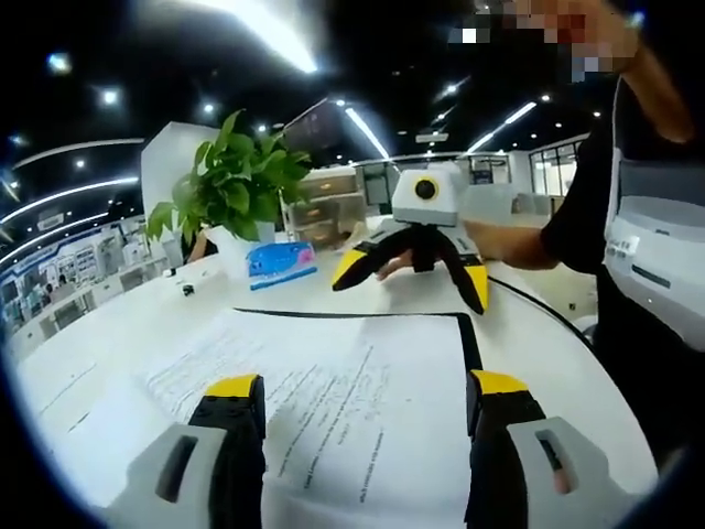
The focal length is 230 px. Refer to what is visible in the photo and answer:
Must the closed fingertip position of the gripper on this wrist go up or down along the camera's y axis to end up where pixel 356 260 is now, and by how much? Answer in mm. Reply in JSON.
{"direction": "up", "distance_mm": 59}

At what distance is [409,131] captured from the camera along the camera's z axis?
15.955 feet

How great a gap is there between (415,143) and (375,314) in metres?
5.969

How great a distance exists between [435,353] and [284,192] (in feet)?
1.474

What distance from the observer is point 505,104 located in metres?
3.285

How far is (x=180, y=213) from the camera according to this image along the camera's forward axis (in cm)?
36.5

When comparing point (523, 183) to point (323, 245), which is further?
point (523, 183)

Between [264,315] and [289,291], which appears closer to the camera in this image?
[264,315]

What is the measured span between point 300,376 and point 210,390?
0.278 feet

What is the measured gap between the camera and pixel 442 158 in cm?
521.9

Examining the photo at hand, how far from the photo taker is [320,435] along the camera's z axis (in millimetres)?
104

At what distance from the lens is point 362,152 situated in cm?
516.2

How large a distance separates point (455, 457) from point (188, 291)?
55.6cm

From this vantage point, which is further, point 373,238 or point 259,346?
point 373,238

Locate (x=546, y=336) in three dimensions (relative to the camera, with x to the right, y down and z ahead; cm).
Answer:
(16.1, 5.9, 15.3)

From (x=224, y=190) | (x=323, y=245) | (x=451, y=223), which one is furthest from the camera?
(x=323, y=245)

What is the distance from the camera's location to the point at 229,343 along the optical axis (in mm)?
212

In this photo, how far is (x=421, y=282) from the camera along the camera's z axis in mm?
323

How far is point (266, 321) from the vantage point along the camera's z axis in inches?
10.11

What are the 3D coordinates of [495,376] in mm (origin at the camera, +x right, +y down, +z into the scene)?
(62, 50, 89)

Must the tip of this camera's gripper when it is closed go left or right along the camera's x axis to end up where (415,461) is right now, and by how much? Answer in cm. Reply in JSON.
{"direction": "right", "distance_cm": 2.8}

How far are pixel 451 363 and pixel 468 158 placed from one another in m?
6.302

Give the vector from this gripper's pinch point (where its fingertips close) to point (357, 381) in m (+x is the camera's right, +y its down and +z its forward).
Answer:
(-0.001, 0.026, 0.022)

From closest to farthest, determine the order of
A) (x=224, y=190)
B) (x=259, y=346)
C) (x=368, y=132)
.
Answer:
(x=259, y=346), (x=224, y=190), (x=368, y=132)

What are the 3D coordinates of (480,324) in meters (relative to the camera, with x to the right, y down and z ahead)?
(0.111, 0.052, 0.199)

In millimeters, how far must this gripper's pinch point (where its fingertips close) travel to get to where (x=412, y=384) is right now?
44

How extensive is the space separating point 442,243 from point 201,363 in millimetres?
280
